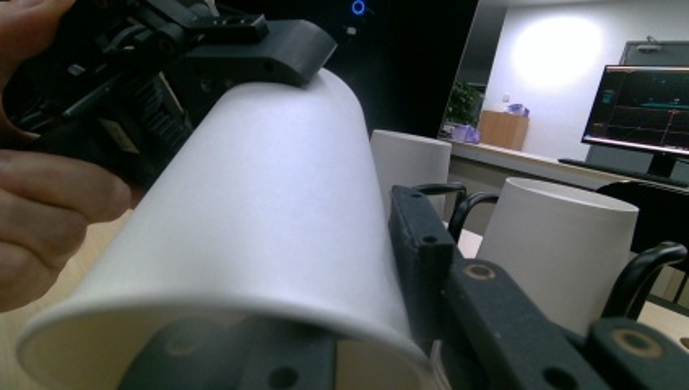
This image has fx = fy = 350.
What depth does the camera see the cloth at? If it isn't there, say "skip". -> skip
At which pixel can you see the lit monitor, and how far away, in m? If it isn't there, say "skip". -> [649, 101], 1.50m
